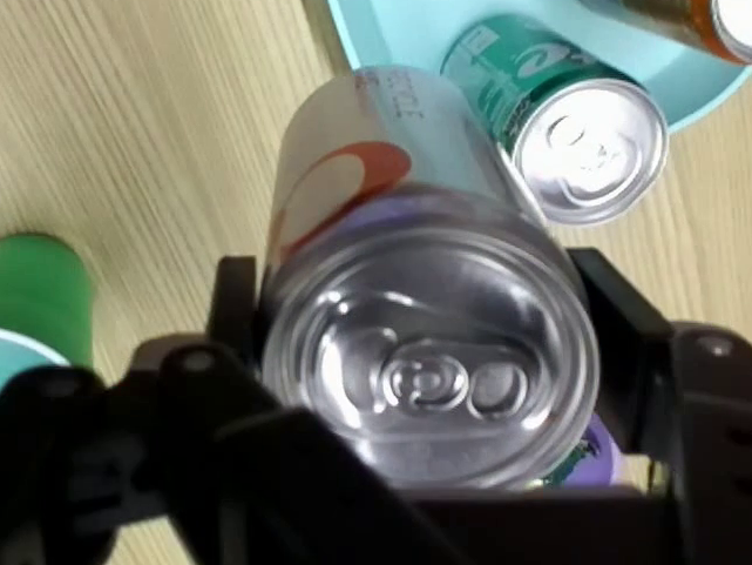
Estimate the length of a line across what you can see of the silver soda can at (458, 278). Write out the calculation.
Actual span ≈ 5.0 cm
Edge pixels: (264, 278), (576, 278)
Span in pixels = 576 - 264 = 312 px
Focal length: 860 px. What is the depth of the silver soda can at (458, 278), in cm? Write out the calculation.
Depth = focal length × actual span / span in pixels = 860 × 5.0 / 312 = 13.8 cm
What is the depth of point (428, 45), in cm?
38.5
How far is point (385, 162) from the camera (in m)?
0.159
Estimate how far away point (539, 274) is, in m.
0.134
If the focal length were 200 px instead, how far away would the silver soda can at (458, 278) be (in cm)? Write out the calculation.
Depth = focal length × actual span / span in pixels = 200 × 5.0 / 312 = 3.2 cm
